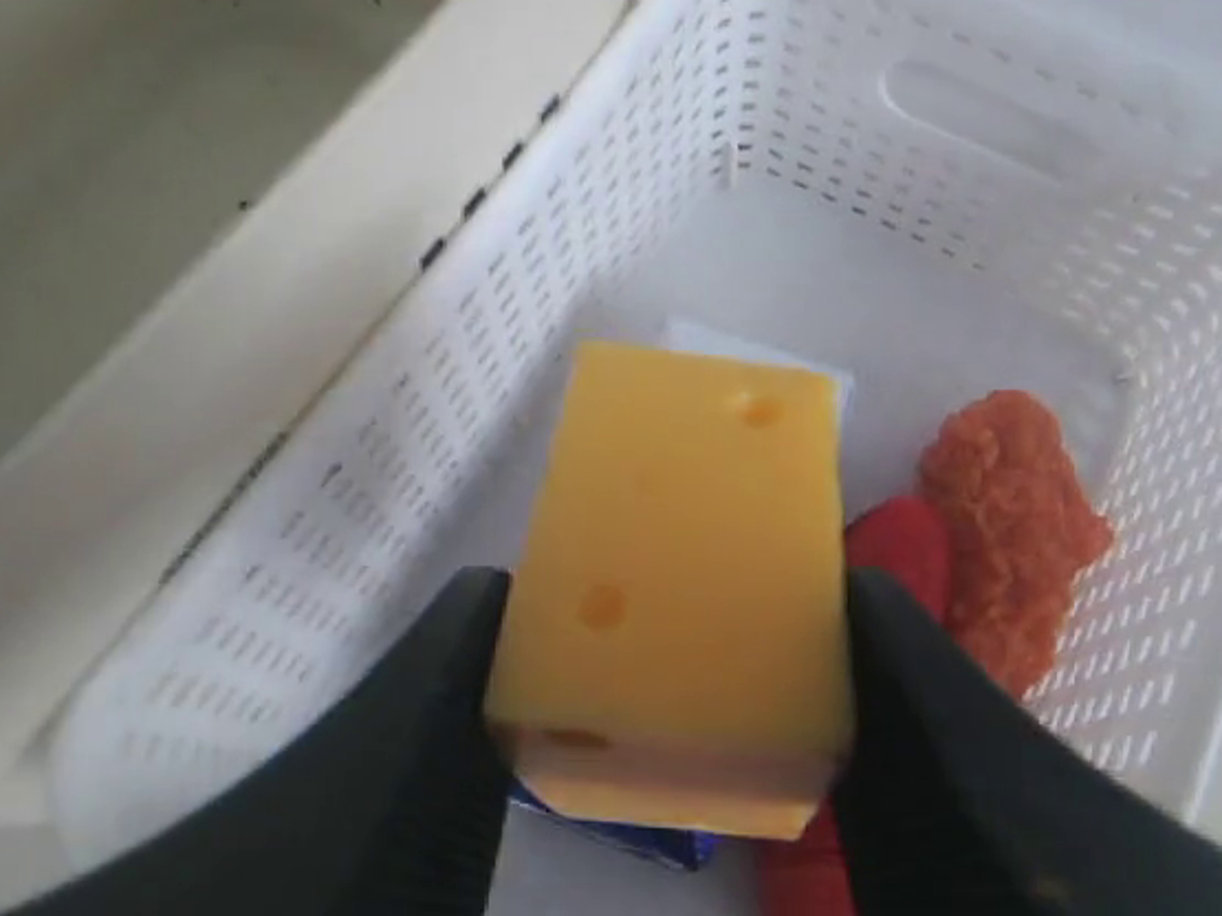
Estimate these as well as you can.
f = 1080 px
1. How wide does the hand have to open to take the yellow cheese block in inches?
1.3 inches
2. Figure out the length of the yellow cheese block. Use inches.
2.1 inches
